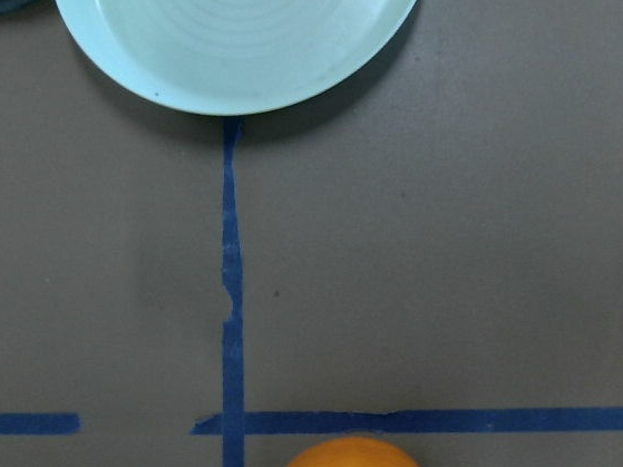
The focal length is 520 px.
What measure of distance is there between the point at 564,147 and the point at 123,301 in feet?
0.721

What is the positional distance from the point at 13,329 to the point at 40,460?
6.3cm

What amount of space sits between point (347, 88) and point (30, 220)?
0.170m

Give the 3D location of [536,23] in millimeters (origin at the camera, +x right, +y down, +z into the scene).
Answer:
(108, -101, 246)

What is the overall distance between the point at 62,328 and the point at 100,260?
37 mm

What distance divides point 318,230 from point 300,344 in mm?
54

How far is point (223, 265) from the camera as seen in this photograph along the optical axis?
245mm

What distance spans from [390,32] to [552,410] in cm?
18.3

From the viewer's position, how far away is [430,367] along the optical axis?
0.756ft

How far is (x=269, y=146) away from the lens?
251mm

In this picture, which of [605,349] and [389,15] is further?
[389,15]

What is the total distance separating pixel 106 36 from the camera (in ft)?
0.838

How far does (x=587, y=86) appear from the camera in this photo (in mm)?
239

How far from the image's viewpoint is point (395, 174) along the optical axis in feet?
0.797

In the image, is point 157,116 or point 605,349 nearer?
point 605,349

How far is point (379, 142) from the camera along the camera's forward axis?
0.806 feet

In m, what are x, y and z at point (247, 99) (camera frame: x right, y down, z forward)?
(-0.030, -0.064, 0.245)

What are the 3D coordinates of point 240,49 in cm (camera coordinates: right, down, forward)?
(-3.5, -9.1, 25.5)

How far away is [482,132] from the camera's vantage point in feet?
0.792

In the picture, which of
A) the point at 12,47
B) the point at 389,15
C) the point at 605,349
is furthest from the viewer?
the point at 12,47

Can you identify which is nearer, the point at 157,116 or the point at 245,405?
the point at 245,405

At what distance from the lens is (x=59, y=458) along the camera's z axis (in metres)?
0.242

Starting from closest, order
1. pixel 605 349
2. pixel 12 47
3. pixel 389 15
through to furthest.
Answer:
pixel 605 349 < pixel 389 15 < pixel 12 47
